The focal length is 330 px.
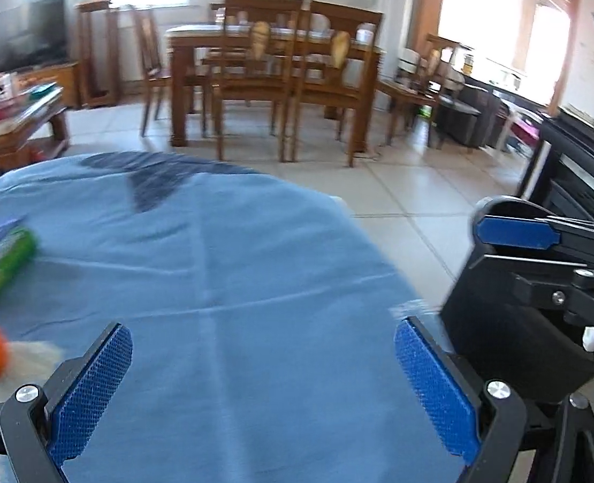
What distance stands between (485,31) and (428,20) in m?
1.033

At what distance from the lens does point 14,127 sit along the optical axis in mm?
1145

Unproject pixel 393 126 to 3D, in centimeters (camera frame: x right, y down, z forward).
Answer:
(83.5, -97.0, 262.1)

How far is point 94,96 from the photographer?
104.20 inches

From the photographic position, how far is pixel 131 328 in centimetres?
18.3

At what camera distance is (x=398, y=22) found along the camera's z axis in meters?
3.033

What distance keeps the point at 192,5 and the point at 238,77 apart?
189.9cm

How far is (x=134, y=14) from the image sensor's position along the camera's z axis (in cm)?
159.3

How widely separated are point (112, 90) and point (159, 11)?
1.025 metres

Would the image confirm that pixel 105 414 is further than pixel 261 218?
No

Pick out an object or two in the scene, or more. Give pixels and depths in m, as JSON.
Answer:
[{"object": "green tube", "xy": [0, 268], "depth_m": 0.171}, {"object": "blue tablecloth", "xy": [249, 249], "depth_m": 0.252}, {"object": "white paper scrap", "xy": [28, 357], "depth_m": 0.146}]

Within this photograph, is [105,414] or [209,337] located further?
[209,337]

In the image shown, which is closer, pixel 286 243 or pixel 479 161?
pixel 286 243

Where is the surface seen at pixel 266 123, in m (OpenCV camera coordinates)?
(-0.234, -0.958, 2.562)

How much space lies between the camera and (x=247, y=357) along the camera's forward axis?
0.596 ft

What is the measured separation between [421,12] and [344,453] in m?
4.289

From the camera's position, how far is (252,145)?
220.8 centimetres

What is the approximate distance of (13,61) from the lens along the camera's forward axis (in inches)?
83.30
